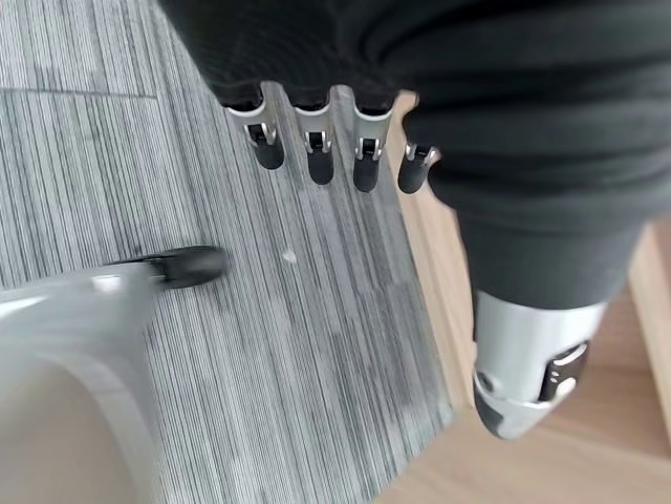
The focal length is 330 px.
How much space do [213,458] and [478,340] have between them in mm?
626

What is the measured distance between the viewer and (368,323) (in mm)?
752

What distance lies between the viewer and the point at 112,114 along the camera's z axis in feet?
1.871

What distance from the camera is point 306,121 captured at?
15.5 centimetres

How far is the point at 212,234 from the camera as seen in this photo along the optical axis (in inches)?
24.35

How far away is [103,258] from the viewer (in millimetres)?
532

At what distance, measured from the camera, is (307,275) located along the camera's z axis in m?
0.698

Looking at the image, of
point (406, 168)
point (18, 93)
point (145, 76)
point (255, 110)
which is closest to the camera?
point (255, 110)

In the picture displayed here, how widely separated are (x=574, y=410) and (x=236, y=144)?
86.3 cm

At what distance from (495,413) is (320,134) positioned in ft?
0.465

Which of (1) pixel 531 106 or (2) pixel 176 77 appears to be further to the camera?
(2) pixel 176 77

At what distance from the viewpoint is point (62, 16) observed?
21.81 inches

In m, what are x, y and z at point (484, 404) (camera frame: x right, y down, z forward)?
(0.035, 0.033, 0.081)

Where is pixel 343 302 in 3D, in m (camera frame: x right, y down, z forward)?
(0.000, 0.071, 0.731)

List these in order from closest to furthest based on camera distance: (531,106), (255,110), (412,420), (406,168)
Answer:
(531,106)
(255,110)
(406,168)
(412,420)

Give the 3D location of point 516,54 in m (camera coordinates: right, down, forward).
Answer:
(0.023, -0.029, 0.043)

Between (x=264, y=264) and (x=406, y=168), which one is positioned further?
(x=264, y=264)

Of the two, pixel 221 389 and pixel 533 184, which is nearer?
pixel 533 184

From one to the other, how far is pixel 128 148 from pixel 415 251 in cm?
64.2

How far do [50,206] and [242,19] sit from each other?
2.063 ft

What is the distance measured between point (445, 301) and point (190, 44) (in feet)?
2.576

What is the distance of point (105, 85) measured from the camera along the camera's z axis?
572 millimetres

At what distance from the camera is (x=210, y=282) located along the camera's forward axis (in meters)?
0.602
